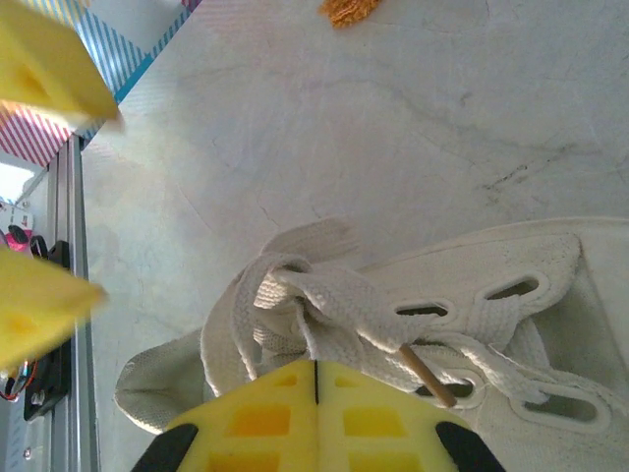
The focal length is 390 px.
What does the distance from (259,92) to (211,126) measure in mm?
61

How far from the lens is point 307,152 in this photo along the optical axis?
0.280 metres

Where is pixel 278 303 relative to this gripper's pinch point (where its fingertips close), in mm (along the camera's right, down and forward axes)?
(-12, -13, 36)

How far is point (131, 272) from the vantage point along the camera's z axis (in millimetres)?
371

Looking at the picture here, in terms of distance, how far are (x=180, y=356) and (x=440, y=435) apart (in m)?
0.144

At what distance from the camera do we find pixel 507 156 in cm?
19.4

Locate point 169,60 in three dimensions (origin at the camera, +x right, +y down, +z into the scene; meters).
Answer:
(-0.174, -0.219, 0.474)

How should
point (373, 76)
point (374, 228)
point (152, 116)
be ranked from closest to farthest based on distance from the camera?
point (374, 228), point (373, 76), point (152, 116)

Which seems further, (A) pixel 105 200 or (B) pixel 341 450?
(A) pixel 105 200

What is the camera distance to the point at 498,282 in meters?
0.132

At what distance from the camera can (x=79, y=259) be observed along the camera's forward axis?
44.8cm

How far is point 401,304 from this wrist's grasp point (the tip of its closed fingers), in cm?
5.4

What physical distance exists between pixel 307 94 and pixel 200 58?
194 millimetres

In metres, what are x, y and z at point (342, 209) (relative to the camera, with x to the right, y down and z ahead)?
(0.021, -0.017, 0.244)

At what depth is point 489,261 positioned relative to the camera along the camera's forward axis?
5.57 inches

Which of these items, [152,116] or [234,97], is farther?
[152,116]

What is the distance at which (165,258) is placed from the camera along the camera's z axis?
34.3 cm

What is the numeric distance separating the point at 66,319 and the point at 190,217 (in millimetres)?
254

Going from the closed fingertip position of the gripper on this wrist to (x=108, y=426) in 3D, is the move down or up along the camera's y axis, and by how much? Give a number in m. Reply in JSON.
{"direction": "down", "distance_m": 0.121}

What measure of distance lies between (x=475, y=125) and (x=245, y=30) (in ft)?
0.915

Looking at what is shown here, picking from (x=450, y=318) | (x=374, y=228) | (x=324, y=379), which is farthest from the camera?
(x=374, y=228)

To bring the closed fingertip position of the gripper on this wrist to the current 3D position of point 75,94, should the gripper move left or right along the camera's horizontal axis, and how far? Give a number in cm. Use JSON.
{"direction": "left", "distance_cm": 5.4}

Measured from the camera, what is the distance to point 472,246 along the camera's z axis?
0.492 feet

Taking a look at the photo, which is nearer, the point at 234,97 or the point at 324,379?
the point at 324,379

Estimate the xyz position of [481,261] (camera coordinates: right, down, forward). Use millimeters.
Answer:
(64, 9, 144)

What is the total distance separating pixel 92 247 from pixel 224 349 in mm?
387

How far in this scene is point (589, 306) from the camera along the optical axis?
11.6 cm
